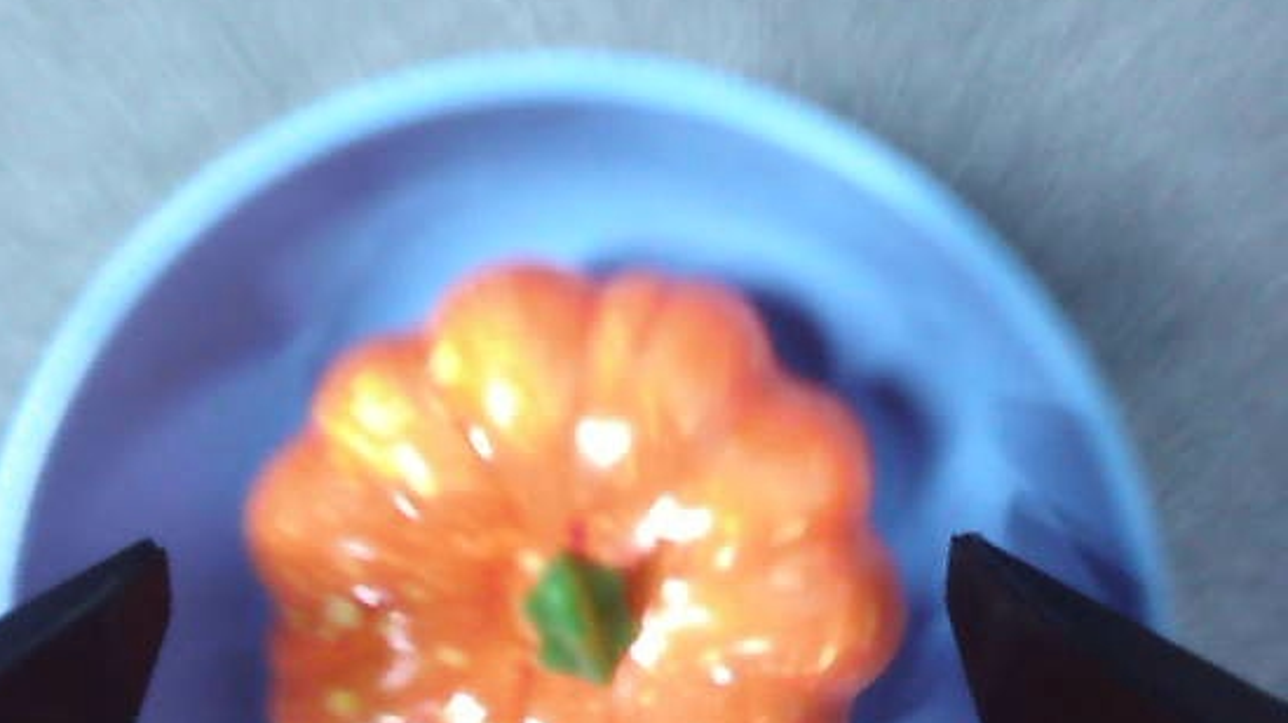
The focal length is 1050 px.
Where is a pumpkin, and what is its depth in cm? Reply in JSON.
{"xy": [583, 569], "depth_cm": 11.5}
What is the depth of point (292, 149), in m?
0.123
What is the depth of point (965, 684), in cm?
14.7
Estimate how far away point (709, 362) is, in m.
0.119
